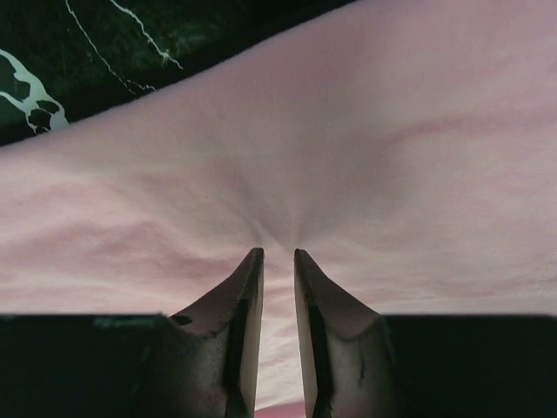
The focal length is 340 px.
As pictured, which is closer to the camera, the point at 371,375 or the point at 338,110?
the point at 371,375

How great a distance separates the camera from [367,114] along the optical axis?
111mm

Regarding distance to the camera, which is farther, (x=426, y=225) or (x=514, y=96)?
(x=426, y=225)

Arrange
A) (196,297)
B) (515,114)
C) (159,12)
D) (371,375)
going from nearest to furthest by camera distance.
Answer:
(371,375) < (159,12) < (515,114) < (196,297)

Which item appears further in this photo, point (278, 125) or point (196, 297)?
point (196, 297)

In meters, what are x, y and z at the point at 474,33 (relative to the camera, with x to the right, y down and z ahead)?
(0.054, -0.050, 0.094)

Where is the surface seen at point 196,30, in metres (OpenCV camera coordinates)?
(-0.024, -0.051, 0.095)

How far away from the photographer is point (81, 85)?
10.5cm

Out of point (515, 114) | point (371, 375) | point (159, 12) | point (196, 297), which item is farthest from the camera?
point (196, 297)

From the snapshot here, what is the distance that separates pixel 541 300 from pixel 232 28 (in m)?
0.214

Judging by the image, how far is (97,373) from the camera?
0.031 m

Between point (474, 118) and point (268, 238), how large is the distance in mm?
90

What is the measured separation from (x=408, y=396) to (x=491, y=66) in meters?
0.106

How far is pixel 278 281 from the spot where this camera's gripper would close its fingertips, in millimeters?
28

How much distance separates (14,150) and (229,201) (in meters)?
0.076

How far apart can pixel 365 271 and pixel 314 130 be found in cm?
8.5

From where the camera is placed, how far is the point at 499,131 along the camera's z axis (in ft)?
0.383

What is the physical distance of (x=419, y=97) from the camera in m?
0.107

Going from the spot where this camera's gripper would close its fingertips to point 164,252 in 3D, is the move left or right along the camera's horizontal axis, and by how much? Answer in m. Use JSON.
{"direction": "left", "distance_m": 0.051}

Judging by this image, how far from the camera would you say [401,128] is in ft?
0.377

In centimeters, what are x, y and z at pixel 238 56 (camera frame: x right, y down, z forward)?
(-1.3, -4.6, 9.9)

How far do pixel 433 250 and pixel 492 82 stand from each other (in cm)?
8.1

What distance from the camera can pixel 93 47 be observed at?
9.8cm

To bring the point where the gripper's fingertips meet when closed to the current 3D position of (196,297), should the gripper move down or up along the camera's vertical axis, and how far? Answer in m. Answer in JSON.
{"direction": "down", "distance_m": 0.026}

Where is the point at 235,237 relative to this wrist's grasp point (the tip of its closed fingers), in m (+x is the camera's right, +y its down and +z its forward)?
(-0.019, -0.009, 0.000)

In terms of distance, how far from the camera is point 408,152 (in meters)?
0.122

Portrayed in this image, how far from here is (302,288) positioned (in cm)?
10.3
